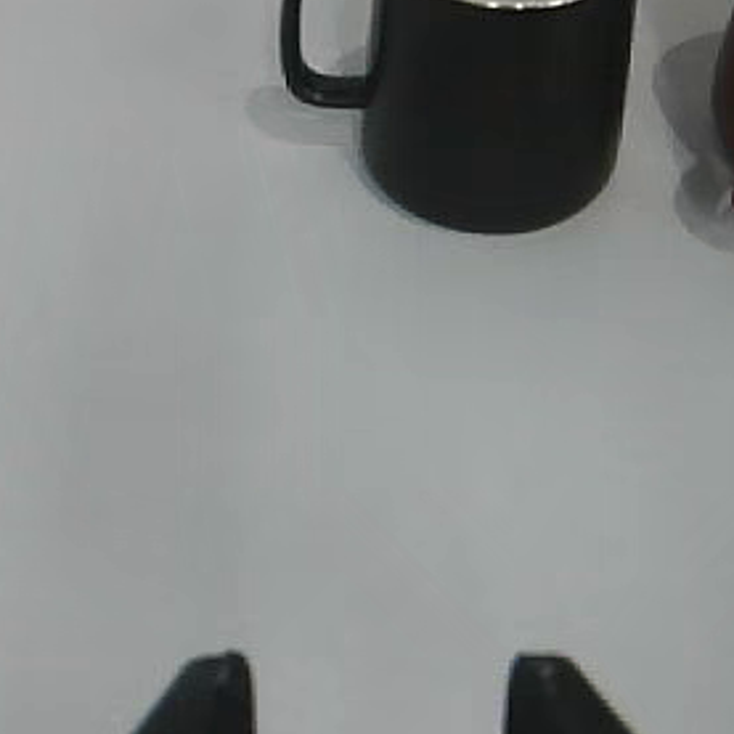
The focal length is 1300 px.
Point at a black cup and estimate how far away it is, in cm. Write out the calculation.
Location: (491, 49)
Edges: (280, 27), (628, 63)
Size in the image = √((628 - 280)² + (63 - 27)²) = 350 px
Real size ≈ 11.4 cm
Distance from the camera = focal length · real size / size in the image = 1300 · 11.4 / 350 = 42.3 cm
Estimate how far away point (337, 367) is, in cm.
39.2
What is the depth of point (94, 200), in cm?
44.5
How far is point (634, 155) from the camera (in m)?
0.463
